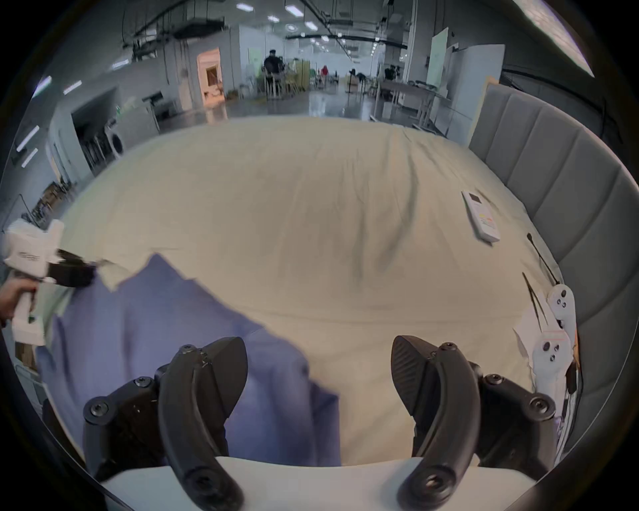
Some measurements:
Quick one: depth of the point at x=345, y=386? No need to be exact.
13 centimeters
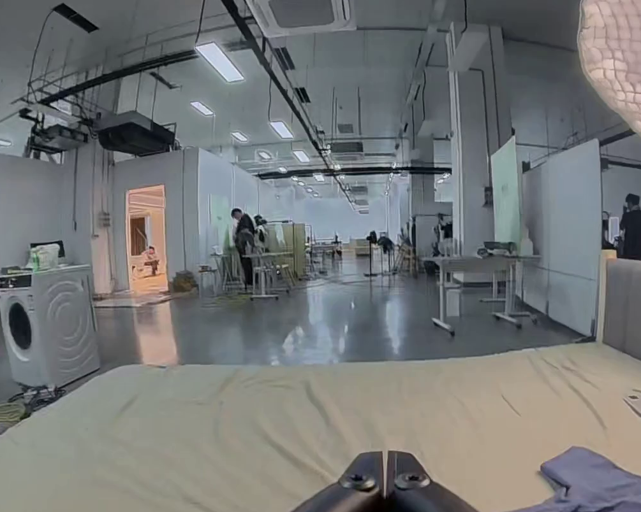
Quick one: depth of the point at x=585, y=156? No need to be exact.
251 centimeters
